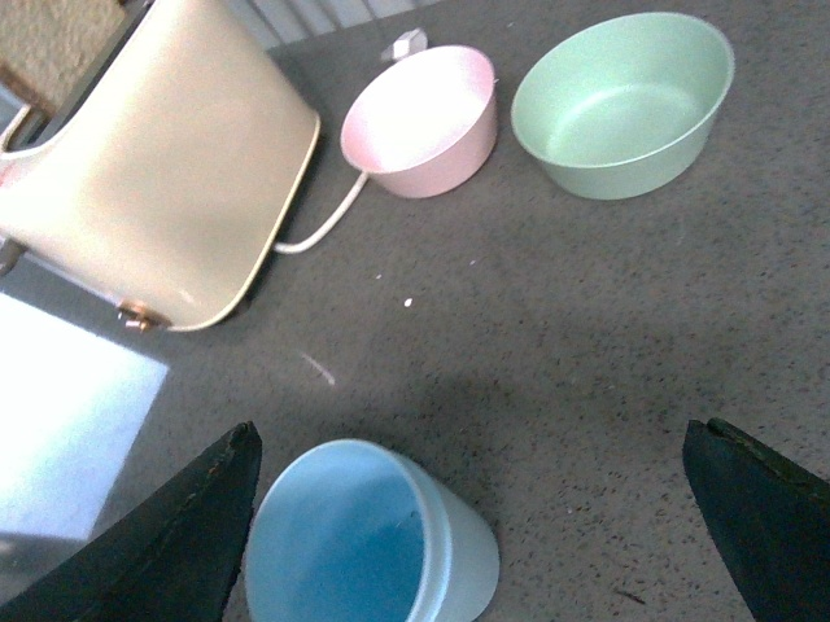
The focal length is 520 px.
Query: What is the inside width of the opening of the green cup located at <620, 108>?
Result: ~11 centimetres
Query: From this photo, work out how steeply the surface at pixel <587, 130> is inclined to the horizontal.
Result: ~2 degrees
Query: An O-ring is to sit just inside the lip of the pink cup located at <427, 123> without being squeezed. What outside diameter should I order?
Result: ~11 centimetres
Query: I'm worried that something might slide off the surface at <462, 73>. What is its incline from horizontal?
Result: ~61 degrees
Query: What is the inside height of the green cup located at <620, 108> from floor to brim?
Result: ~4 centimetres
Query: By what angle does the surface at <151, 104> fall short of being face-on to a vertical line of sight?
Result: ~85 degrees
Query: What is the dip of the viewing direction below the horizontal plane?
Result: ~52 degrees
